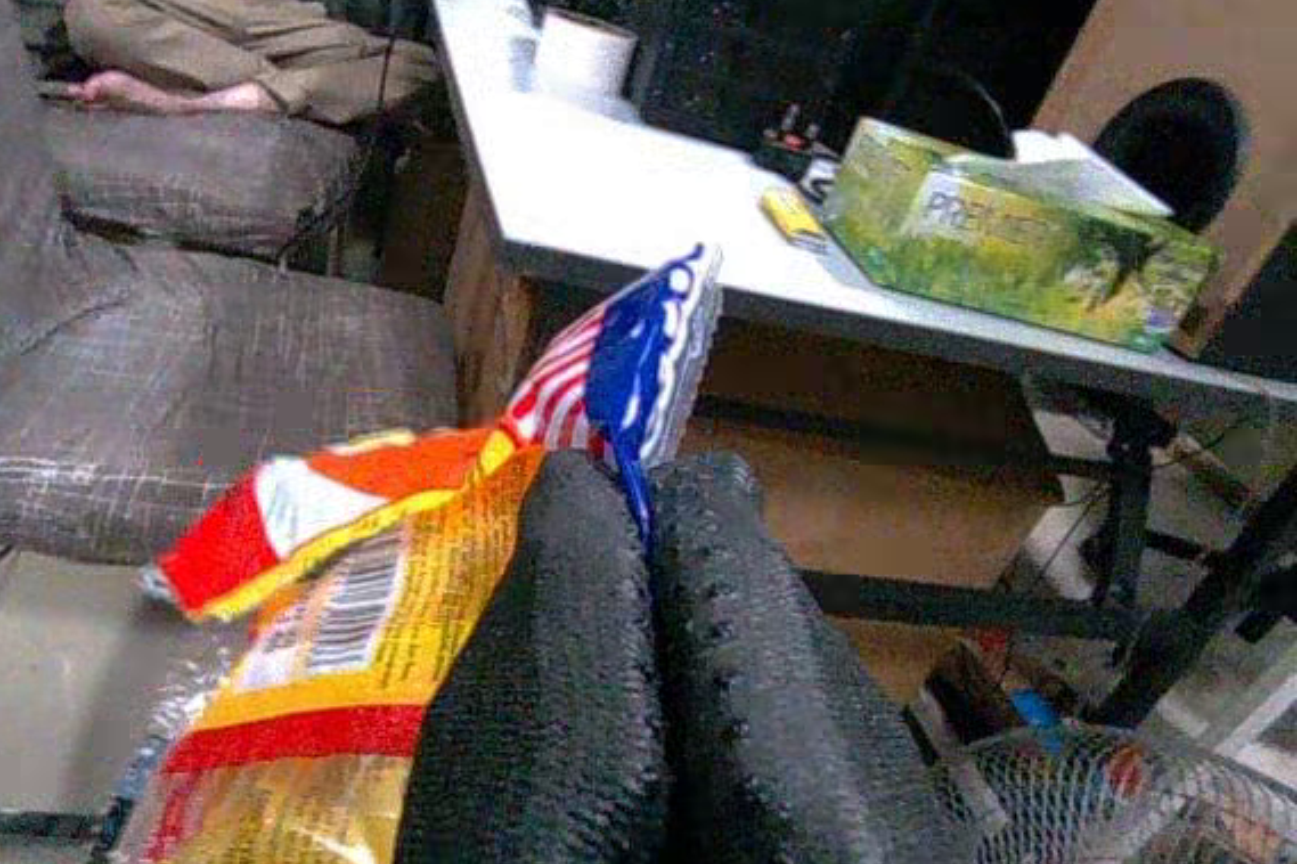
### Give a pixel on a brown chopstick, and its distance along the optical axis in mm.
I can't spot any brown chopstick.

